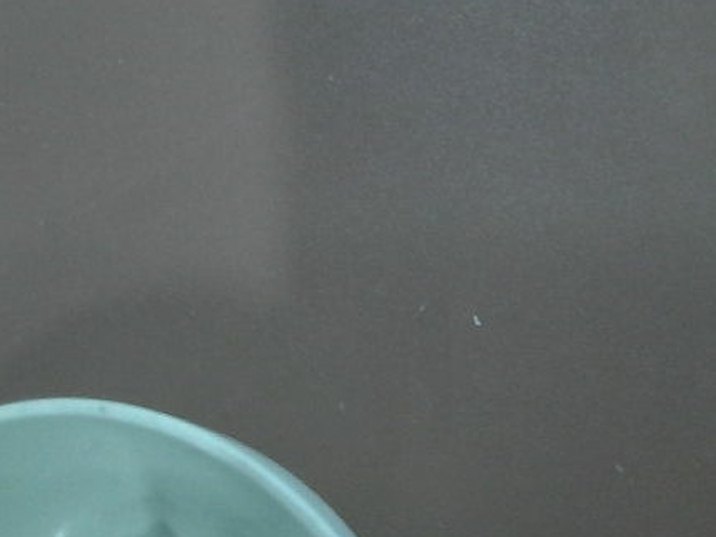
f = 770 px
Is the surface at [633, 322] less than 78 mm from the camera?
No
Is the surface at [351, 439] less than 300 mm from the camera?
Yes
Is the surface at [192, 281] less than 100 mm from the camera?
No
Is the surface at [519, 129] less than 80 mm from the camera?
No
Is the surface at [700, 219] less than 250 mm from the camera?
Yes
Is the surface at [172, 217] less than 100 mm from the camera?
No
